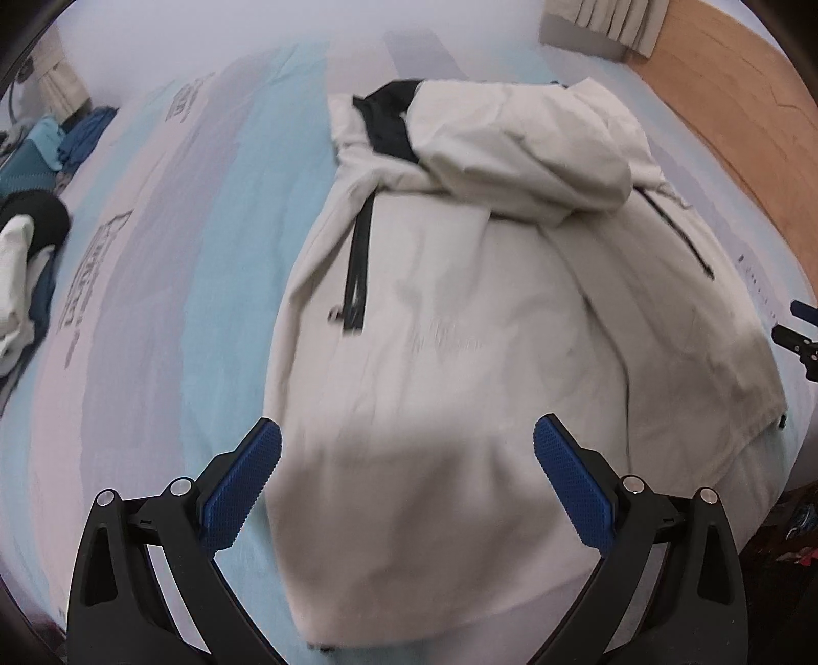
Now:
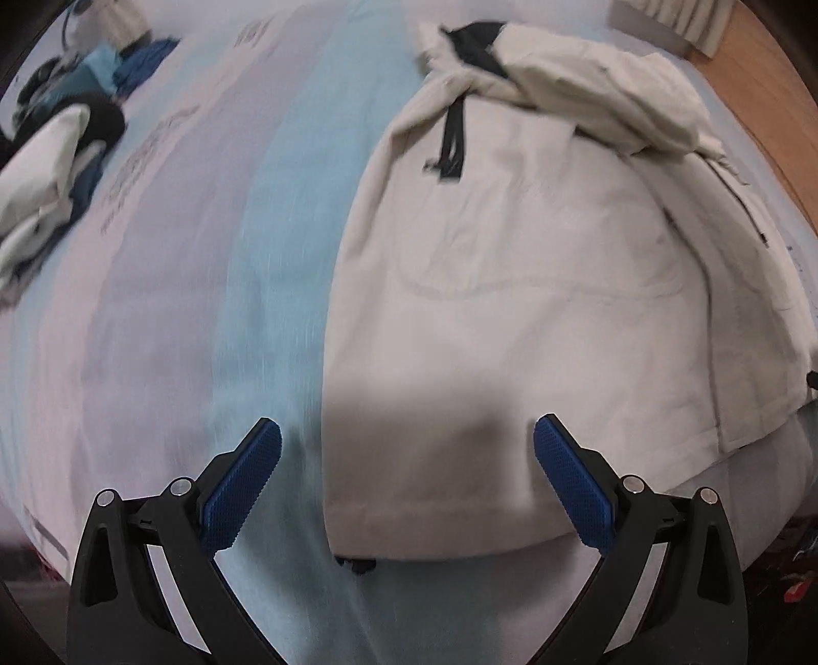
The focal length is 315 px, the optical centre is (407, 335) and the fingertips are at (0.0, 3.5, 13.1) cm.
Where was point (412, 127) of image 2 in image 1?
[316, 268]
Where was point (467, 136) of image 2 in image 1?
[370, 265]
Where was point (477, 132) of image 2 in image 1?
[382, 255]
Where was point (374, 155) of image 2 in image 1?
[282, 309]
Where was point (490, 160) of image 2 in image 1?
[392, 297]
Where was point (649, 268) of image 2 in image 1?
[557, 388]
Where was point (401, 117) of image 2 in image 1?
[304, 260]
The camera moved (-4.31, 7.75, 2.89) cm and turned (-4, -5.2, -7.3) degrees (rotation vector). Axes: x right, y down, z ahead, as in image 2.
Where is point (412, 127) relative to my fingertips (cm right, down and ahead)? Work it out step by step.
Match in image 1: (316, 268)
Lens distortion: too large to triangulate
Depth by eye ≈ 19.9 cm
Right of the camera ≈ 0.4 cm
Down from the camera ≈ -15.6 cm
From the fingertips = (right, down, depth) − fingertips = (0.4, -15.6, 19.9) − (0.0, 3.5, 13.1) = (0.4, -19.1, 6.8) cm
Between the fingers? no
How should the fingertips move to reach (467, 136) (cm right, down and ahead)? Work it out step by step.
Match in image 1: (370, 265)
Lens distortion: too large to triangulate
Depth by eye ≈ 19.0 cm
Right of the camera ≈ 4.3 cm
Down from the camera ≈ -14.2 cm
From the fingertips = (right, down, depth) − fingertips = (4.3, -14.2, 19.0) − (0.0, 3.5, 13.1) = (4.3, -17.7, 5.9) cm
Between the fingers? no
